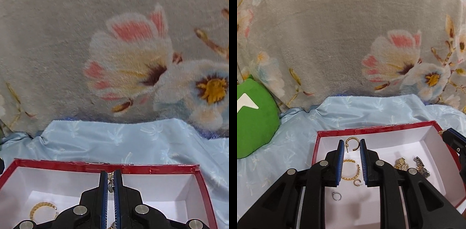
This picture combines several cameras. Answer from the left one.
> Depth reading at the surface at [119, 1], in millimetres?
244 mm
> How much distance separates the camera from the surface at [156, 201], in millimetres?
276 mm
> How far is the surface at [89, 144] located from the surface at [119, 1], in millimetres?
298 mm
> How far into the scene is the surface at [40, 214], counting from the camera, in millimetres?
261 mm
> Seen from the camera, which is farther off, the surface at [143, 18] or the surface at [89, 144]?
the surface at [89, 144]
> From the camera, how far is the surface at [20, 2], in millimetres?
264 mm
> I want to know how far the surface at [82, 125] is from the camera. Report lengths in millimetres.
411 mm
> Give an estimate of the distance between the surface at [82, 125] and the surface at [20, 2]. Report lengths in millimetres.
322 mm
